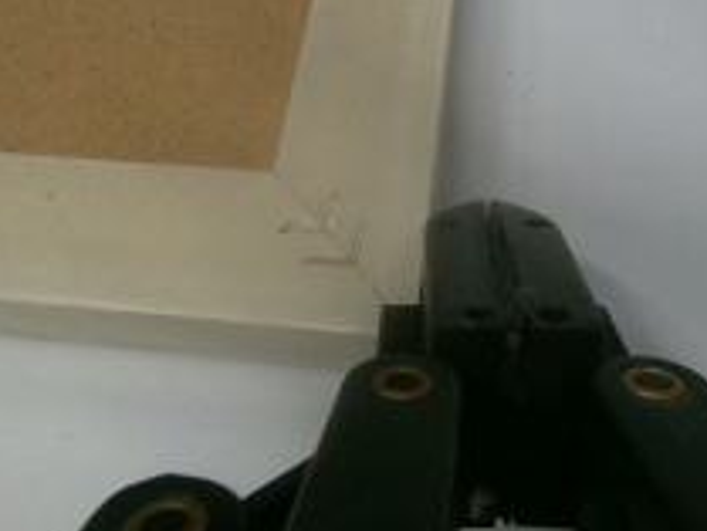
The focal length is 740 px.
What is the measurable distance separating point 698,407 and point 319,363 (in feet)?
0.170

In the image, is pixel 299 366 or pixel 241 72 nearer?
pixel 299 366

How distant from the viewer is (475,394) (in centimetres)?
7.7

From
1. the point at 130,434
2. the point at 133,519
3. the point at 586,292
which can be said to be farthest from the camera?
the point at 130,434

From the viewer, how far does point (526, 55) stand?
0.436 ft

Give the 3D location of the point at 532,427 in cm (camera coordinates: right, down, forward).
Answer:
(1.9, 1.7, 7.7)

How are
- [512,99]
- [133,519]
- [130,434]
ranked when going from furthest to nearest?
[512,99] > [130,434] > [133,519]

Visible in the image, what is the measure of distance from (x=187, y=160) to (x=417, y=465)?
0.084 metres

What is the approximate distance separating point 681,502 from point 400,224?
0.061m

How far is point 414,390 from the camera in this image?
7.1 centimetres

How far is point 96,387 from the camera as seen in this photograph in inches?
4.09

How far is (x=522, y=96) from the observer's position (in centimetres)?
12.9

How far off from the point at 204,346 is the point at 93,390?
0.016 meters

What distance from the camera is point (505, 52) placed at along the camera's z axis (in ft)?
0.437

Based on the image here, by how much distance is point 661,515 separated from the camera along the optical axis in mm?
57

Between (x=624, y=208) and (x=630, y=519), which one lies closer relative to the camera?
(x=630, y=519)

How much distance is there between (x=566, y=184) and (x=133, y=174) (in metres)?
0.073

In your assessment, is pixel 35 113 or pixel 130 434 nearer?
pixel 130 434

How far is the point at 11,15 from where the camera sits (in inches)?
6.23

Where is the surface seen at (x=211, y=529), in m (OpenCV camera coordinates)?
(-0.011, 0.020, 0.058)

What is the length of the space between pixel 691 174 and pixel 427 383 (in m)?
0.074

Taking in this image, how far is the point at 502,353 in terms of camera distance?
76mm

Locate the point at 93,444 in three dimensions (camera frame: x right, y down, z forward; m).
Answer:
(-0.035, 0.024, 0.102)
